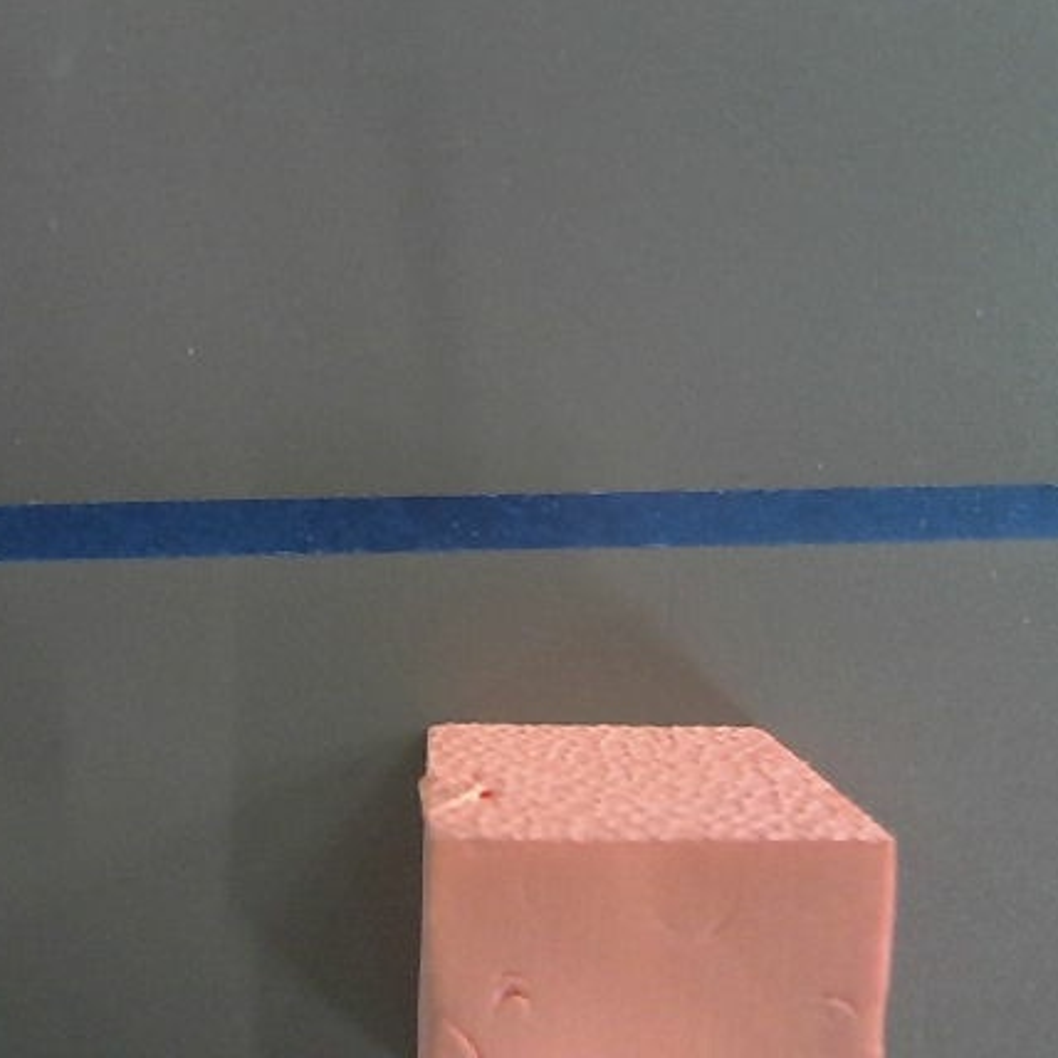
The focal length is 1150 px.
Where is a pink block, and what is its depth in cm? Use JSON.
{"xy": [643, 891], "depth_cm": 14.1}
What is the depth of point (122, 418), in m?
0.20
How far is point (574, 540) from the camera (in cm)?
20.1
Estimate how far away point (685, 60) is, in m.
0.20
